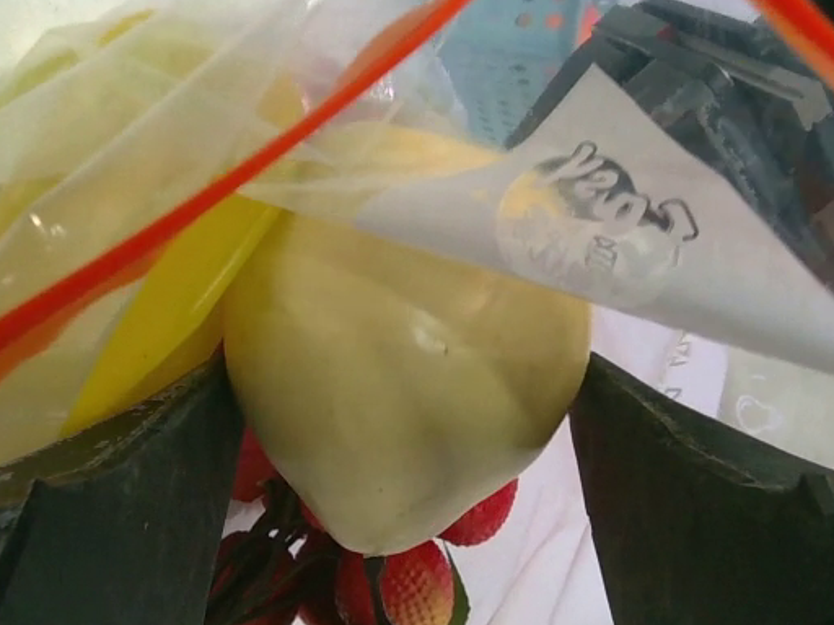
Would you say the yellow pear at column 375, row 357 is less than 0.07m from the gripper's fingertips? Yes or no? Yes
